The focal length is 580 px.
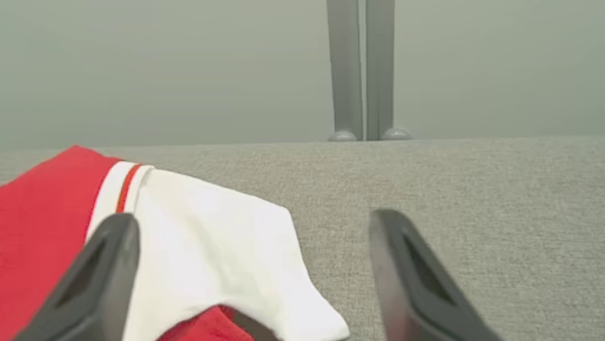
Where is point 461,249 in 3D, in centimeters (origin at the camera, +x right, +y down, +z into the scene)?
(7.9, 4.0, 30.4)

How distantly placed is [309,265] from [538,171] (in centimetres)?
17.2

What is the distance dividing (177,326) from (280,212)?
0.328 ft

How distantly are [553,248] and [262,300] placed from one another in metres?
0.152

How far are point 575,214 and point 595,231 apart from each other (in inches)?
0.70

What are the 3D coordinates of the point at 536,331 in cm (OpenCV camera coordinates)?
(9.7, 6.7, 25.3)

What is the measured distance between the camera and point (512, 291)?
0.907 feet

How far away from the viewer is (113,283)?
0.090 metres

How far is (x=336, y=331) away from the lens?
25.2 cm

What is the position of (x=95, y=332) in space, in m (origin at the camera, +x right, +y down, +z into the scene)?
(-0.030, 0.023, 0.080)

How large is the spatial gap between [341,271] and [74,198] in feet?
0.445

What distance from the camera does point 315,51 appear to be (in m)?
0.710

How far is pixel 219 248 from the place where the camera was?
10.25 inches

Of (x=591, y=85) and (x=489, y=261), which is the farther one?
(x=591, y=85)

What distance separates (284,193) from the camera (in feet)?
1.212

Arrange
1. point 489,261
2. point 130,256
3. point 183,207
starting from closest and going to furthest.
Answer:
point 130,256, point 183,207, point 489,261

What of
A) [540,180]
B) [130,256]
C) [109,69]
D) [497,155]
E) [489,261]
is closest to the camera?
[130,256]

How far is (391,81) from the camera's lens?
72.3 centimetres

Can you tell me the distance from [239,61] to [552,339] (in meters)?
0.549

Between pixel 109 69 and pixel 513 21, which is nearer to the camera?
pixel 513 21

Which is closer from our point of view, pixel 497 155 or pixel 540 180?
pixel 540 180

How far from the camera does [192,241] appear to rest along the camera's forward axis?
0.831ft

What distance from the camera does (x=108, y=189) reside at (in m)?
0.267
